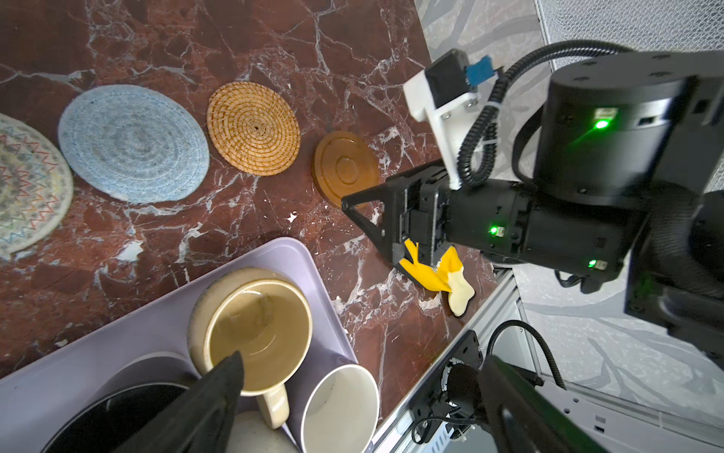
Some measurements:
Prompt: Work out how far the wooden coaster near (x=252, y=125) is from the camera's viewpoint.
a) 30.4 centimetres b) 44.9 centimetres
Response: a

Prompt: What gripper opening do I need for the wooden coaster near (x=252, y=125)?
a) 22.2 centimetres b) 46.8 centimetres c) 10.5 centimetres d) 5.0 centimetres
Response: c

